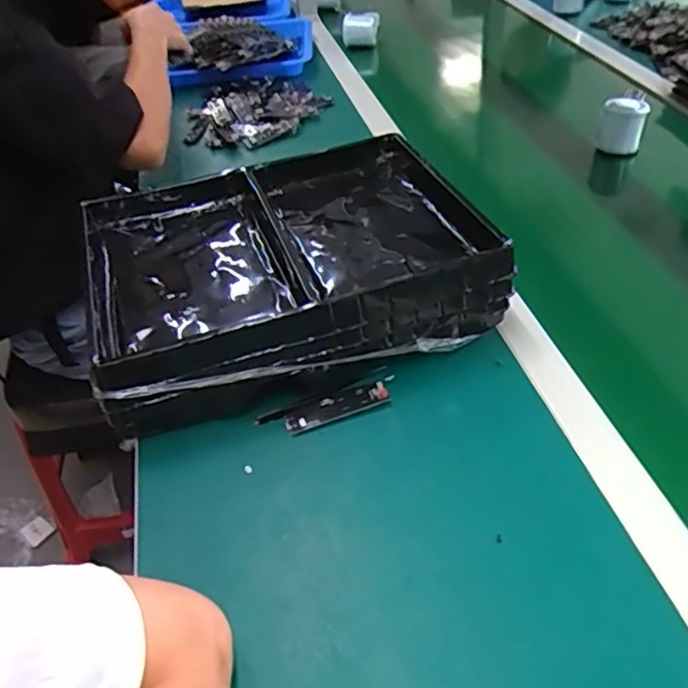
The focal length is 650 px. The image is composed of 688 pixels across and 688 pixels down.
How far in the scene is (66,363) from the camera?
3.346ft

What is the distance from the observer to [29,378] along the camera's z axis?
1042mm

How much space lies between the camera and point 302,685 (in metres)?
0.40

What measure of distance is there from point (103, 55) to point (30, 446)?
4.821ft

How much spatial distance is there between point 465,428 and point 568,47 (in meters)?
1.15

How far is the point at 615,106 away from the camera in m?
0.85

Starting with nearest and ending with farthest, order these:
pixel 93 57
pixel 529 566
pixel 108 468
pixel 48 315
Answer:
pixel 529 566
pixel 48 315
pixel 108 468
pixel 93 57

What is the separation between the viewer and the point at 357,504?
499mm

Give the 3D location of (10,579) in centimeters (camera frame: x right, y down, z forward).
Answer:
(-16.4, 11.6, 31.8)

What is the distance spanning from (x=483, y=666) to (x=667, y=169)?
4.473ft

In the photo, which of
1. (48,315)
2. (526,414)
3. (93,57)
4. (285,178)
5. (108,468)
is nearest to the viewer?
(526,414)

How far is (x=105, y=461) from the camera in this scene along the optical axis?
1.38m

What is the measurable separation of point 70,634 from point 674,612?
375mm

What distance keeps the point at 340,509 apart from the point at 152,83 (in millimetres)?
675

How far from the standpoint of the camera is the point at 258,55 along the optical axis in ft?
4.07

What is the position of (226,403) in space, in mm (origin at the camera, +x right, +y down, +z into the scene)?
(-103, 52, 565)

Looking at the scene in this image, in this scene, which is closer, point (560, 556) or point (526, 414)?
point (560, 556)

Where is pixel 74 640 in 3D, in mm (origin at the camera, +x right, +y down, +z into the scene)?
(-131, 144, 313)

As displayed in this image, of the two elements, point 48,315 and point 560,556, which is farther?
point 48,315

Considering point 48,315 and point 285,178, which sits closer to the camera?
point 285,178

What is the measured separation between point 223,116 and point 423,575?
91.1 centimetres

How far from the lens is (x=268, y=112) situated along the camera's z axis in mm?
1043

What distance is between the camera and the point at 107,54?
205.6 centimetres
